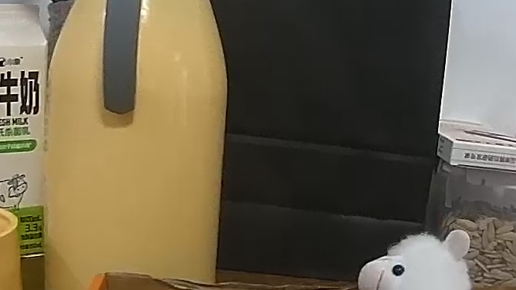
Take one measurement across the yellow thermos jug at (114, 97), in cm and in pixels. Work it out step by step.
Actual size ≈ 12.9 cm
Edge pixels: (49, 95), (225, 103)
Size in the image = √((225 - 49)² + (103 - 95)²) = 176 px
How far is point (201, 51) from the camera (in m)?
0.40
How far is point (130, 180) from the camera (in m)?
0.39
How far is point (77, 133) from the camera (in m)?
0.38
